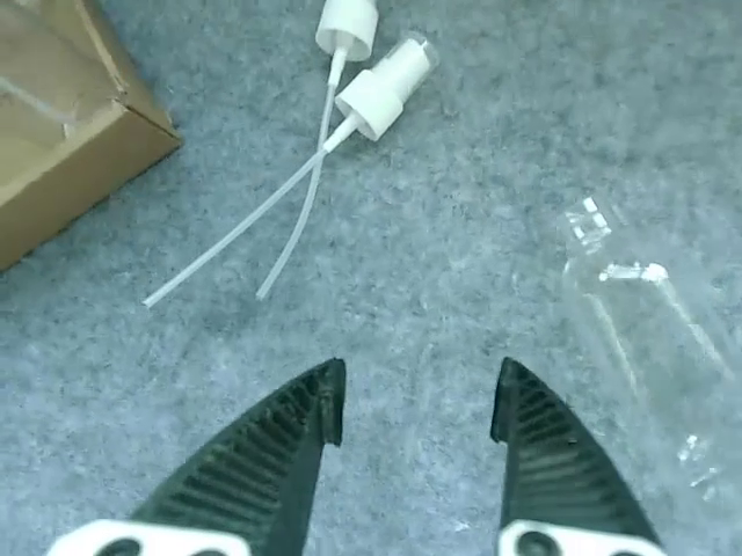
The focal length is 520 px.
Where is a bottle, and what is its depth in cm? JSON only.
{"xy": [645, 321], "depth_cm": 19.8}
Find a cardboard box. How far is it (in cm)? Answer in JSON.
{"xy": [55, 174], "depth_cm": 19.3}
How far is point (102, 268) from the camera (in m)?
0.228
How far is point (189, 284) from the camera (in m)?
0.222
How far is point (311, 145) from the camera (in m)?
0.221
